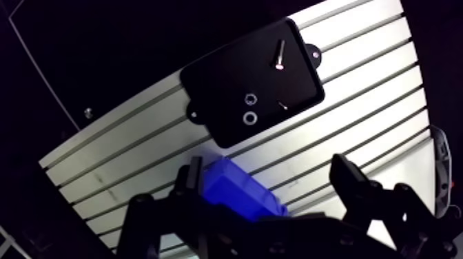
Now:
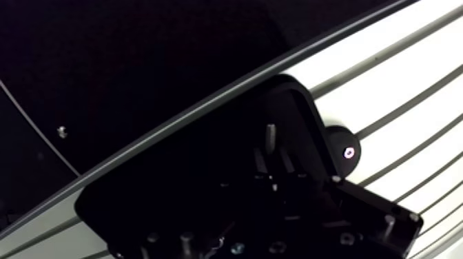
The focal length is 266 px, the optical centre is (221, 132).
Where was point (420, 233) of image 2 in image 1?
[376, 136]
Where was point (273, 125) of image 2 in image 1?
[283, 40]
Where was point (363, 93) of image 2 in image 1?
[321, 30]
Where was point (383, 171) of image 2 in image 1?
[338, 75]
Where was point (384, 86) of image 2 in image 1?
[331, 28]
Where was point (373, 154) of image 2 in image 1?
[330, 62]
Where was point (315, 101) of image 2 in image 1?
[299, 31]
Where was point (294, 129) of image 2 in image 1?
[290, 41]
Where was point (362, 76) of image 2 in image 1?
[319, 23]
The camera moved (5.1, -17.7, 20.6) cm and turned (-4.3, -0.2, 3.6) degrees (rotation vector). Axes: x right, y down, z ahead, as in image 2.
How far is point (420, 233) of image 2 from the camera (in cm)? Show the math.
Match in image 1: (376, 136)
Lens distortion: too large to triangulate
Depth by eye ≈ 25.0 cm
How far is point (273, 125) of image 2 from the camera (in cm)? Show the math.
Match in image 1: (283, 40)
Lens distortion: too large to triangulate
Depth by eye ≈ 16.9 cm
